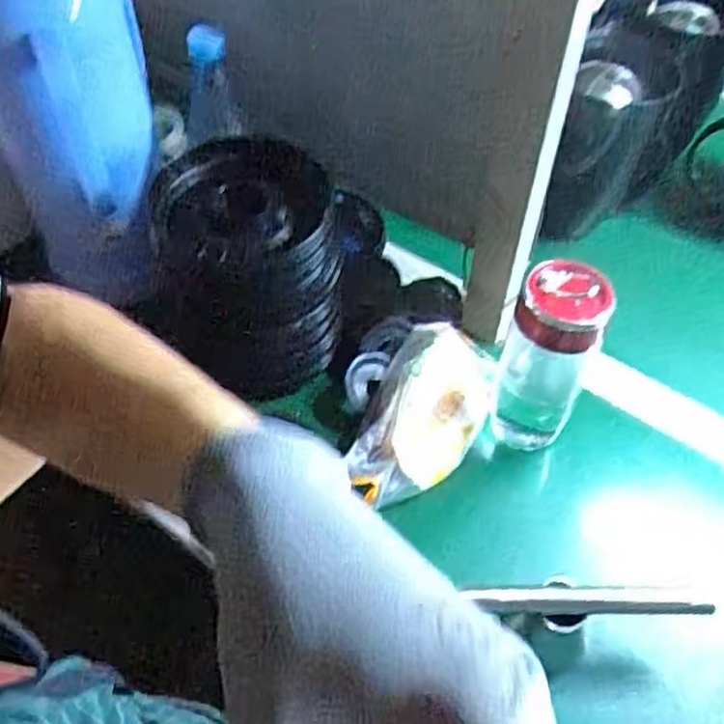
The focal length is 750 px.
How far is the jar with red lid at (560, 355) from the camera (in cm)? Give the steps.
Edges: (580, 262), (515, 449)
Real size ≈ 16.0 cm
Size in the image = √((580 − 515)² + (449 − 262)²) = 198 px
Distance = focal length × real size ÷ size in the image = 750 × 16.0 ÷ 198 = 60.6 cm
